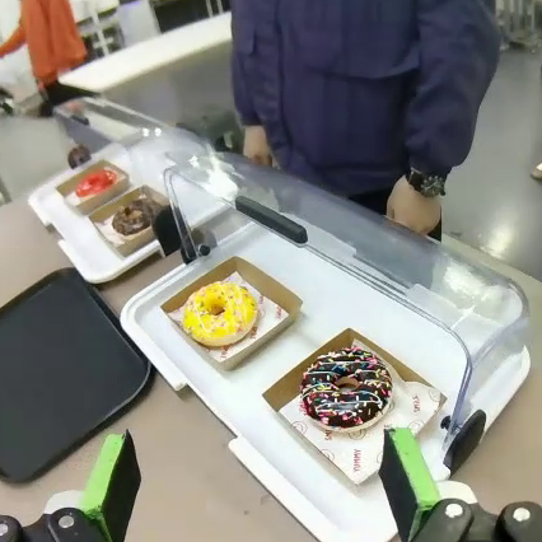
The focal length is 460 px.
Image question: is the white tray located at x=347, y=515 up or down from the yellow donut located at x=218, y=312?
down
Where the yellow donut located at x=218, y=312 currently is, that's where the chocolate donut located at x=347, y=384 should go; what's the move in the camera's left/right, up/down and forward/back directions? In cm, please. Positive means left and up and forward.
[15.0, 7.0, 11.8]
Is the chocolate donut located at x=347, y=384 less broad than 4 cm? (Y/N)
N
